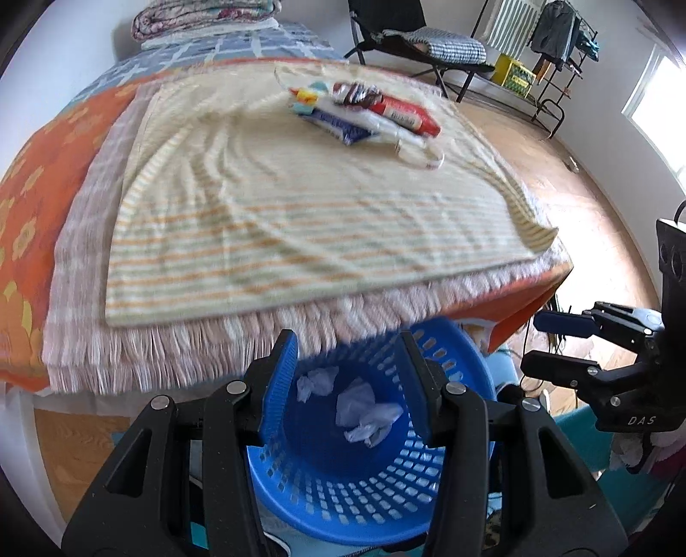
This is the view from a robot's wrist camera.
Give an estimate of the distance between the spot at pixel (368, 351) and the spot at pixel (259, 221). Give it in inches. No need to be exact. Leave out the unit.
10
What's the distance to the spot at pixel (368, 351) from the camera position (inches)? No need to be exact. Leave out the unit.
15
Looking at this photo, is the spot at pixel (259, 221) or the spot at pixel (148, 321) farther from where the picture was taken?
spot at pixel (259, 221)
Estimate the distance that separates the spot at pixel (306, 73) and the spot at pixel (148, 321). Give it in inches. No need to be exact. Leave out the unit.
18
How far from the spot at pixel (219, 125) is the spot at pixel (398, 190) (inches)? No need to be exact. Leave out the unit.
9
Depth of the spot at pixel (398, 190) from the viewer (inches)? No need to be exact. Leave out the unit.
10
